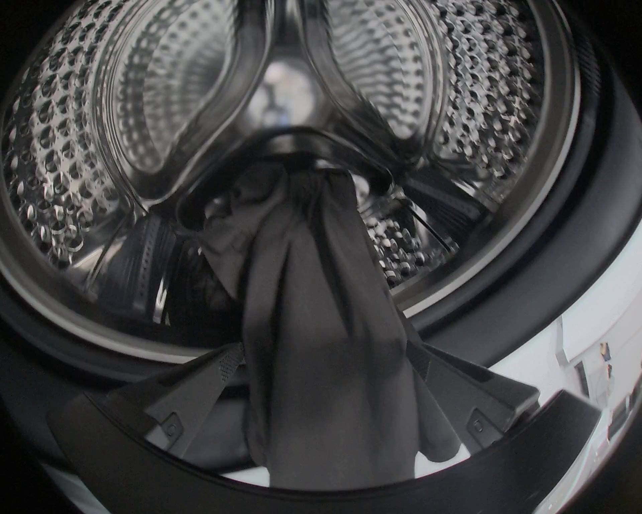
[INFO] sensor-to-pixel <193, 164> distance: 18 centimetres
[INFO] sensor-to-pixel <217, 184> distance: 21 centimetres
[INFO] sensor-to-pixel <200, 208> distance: 23 centimetres
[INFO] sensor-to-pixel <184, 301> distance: 17 centimetres
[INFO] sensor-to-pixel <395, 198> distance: 33 centimetres
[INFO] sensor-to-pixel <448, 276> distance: 13 centimetres
